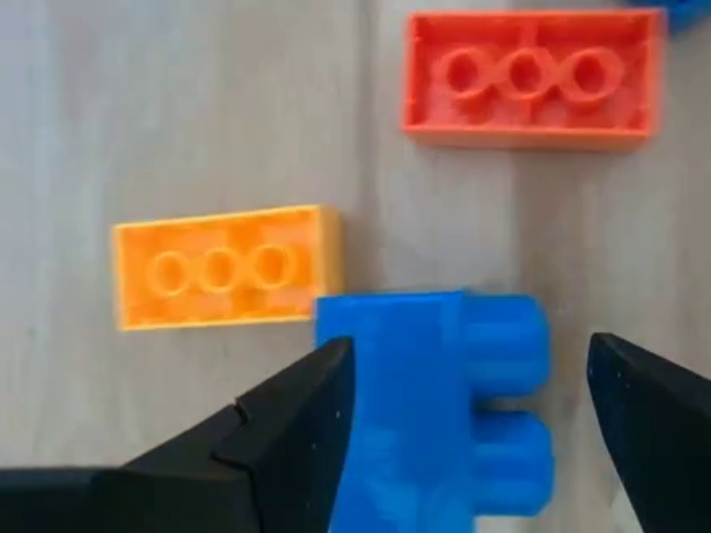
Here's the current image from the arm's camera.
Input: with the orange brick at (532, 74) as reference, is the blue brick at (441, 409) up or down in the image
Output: Down
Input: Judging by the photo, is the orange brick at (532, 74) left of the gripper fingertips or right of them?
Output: Right
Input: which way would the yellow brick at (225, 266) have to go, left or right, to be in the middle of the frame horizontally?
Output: Right
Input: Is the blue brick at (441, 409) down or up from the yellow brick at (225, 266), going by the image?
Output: Down
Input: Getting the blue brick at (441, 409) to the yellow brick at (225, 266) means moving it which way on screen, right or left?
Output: Left
